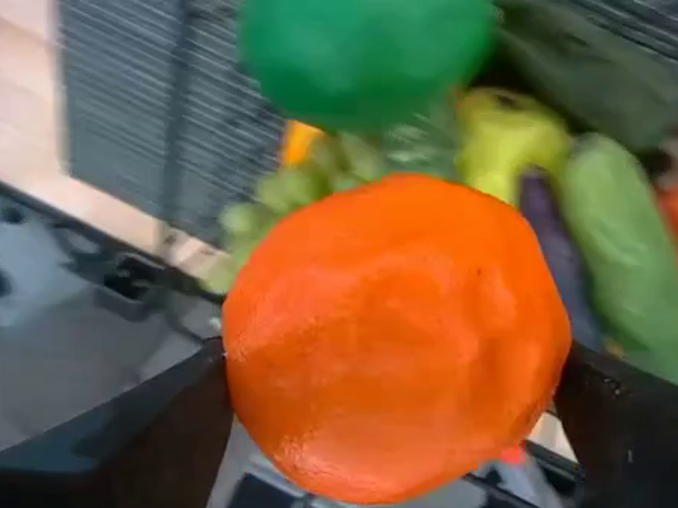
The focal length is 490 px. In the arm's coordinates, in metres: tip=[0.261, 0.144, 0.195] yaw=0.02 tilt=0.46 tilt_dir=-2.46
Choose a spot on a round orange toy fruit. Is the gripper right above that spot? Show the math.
Round orange toy fruit: pixel (398, 332)
Going straight down, the gripper lands at: (399, 357)
Offset right in the picture ≈ 0.003 m
Offset up in the picture ≈ 0.023 m
Picture right, in the arm's axes = (cos(yaw), sin(yaw)) = (cos(0.02), sin(0.02)) = (1.000, 0.020)
Picture up, in the arm's axes = (-sin(yaw), cos(yaw)) = (-0.020, 1.000)
Move = offset right * picture right + offset up * picture up = 0.003 * (1.000, 0.020) + 0.023 * (-0.020, 1.000) = (0.003, 0.023) m
New position = tip + move = (0.261, 0.144) + (0.003, 0.023) = (0.264, 0.167) m
Length of the move = sqrt(0.003^2 + 0.023^2) = 0.023 m
Lined up (within 0.02 m)? 0.023 >= 0.02, so no
